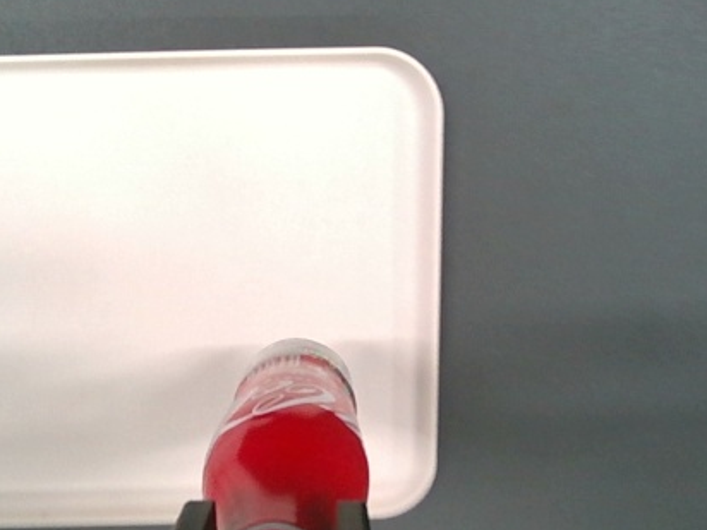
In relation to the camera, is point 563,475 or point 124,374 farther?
point 563,475

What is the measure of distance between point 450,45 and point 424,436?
22.1 centimetres

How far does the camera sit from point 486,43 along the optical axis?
36.7cm

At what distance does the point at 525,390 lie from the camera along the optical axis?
399mm

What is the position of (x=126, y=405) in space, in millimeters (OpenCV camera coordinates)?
(-133, 82, 374)

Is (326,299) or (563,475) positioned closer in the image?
(326,299)

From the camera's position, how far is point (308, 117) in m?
0.36

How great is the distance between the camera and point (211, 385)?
37.8 cm

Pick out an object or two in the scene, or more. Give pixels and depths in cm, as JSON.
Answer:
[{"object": "tray", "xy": [9, 242], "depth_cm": 35.5}, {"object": "coke bottle", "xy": [285, 458], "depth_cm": 17.5}]

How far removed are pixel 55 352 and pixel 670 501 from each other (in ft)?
1.27

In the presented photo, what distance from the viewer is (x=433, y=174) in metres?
0.37

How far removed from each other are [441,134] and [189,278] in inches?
6.30

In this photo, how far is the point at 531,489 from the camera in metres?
0.41

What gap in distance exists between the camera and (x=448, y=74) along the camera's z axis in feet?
1.21

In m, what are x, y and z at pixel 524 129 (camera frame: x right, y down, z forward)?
(0.093, -0.074, 0.376)

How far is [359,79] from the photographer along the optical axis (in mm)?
361

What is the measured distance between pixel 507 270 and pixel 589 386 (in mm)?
90
